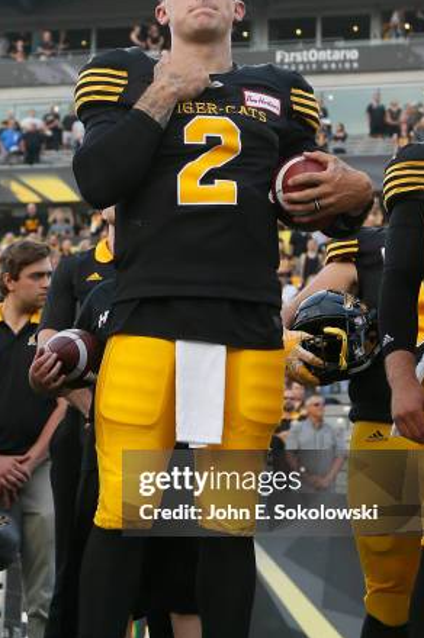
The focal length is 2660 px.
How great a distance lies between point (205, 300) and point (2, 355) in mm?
4351

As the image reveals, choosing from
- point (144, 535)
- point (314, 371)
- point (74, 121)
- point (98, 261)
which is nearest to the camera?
point (144, 535)

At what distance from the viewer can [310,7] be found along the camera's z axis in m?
64.8

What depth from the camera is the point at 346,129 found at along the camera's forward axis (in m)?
55.5

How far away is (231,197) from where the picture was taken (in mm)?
5914

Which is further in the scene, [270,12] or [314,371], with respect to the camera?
[270,12]

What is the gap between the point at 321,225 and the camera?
6.10 m

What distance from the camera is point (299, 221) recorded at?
603 cm

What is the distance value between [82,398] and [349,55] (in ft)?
164

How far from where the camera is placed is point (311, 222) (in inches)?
237

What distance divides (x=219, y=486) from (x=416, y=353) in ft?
3.85

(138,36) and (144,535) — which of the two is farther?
(138,36)

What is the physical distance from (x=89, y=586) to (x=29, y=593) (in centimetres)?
468

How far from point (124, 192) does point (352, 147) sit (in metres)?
47.1

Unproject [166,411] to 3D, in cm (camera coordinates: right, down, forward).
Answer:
(-10, 20, 565)

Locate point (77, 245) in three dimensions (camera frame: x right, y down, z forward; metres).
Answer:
(-2.10, -1.15, 41.65)

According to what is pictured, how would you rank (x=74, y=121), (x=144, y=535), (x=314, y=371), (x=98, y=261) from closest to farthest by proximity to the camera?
1. (x=144, y=535)
2. (x=314, y=371)
3. (x=98, y=261)
4. (x=74, y=121)

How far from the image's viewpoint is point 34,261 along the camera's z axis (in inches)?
403

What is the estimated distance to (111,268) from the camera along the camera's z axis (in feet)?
27.9

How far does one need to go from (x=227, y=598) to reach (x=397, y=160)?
160 centimetres

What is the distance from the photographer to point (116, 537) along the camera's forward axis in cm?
552

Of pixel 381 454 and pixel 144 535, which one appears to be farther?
pixel 381 454

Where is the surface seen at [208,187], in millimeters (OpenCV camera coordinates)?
(-8, -292, 5906)
